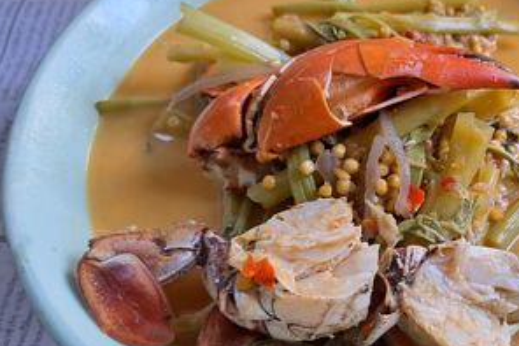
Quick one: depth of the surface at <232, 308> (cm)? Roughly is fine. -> 34 centimetres.
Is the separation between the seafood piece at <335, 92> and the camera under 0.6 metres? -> Yes.
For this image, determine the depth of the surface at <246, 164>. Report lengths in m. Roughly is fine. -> 0.39 metres.
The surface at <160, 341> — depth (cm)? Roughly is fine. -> 35 centimetres.
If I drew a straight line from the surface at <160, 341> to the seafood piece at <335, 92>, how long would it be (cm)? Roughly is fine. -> 9 centimetres.
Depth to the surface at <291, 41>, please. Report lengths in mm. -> 437 millimetres.
